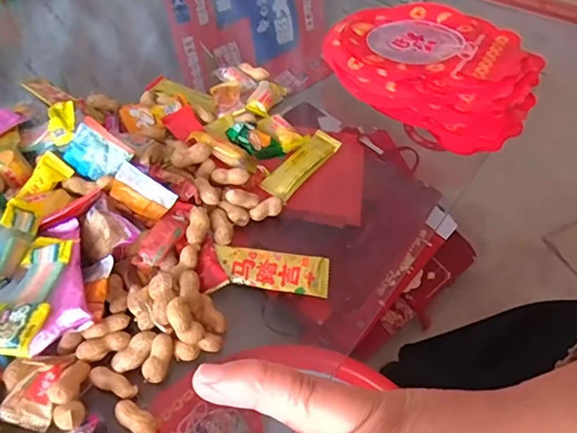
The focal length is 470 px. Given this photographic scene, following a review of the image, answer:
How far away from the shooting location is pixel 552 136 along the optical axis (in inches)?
52.37

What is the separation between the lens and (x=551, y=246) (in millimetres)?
1016

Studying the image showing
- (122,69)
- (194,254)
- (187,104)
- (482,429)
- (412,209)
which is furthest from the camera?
(122,69)

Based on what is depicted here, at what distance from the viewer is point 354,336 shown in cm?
82.6

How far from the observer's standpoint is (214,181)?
43.4 centimetres

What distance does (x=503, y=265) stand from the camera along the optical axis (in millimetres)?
970

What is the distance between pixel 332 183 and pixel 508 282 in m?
0.416

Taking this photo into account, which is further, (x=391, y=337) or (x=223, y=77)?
(x=391, y=337)

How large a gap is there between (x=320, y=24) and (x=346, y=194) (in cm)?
70.5

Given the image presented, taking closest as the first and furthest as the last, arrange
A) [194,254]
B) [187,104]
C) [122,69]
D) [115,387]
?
[115,387], [194,254], [187,104], [122,69]

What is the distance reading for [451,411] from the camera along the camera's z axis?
0.513ft

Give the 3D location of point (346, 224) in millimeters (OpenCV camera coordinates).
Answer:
(106, 15, 860)

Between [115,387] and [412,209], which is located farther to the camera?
[412,209]

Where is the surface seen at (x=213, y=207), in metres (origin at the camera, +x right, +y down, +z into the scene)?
(-0.066, -0.008, 0.420)

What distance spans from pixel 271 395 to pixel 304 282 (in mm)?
229

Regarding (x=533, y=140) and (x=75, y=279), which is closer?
(x=75, y=279)

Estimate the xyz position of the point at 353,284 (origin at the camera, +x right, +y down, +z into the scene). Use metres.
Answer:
(0.118, 0.122, 0.848)

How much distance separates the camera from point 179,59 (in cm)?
111.5

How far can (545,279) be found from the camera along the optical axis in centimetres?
96.3

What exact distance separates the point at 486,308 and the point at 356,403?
845 mm

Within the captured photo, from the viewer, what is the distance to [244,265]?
1.283 ft

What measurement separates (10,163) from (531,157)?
1248mm

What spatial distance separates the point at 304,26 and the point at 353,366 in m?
1.084
